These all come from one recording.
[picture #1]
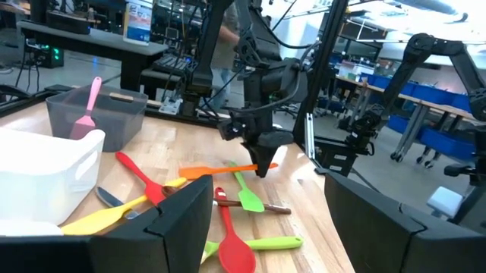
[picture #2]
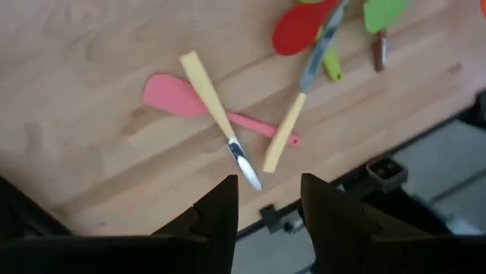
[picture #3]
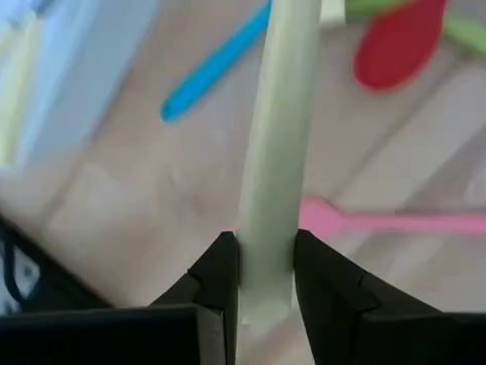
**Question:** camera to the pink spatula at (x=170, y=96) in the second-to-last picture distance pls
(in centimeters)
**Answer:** approximately 26.1cm

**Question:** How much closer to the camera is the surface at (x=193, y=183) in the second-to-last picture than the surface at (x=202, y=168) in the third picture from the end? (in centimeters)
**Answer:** 17.7cm

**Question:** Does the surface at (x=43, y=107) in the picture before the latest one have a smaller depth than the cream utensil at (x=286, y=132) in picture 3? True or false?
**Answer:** false

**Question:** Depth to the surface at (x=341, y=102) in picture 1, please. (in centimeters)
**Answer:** approximately 513.4cm

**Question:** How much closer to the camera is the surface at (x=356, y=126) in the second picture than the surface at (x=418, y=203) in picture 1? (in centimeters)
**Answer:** 207.4cm

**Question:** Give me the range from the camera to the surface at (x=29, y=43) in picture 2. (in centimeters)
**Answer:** approximately 20.9cm

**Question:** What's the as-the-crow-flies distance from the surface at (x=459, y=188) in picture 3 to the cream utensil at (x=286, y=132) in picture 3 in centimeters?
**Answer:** approximately 21.5cm

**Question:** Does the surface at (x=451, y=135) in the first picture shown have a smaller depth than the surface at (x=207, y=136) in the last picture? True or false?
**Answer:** false

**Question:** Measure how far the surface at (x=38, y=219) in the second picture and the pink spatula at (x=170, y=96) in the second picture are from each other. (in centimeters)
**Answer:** approximately 20.0cm

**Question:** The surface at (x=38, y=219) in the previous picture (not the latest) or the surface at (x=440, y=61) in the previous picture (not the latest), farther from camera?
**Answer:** the surface at (x=440, y=61) in the previous picture (not the latest)

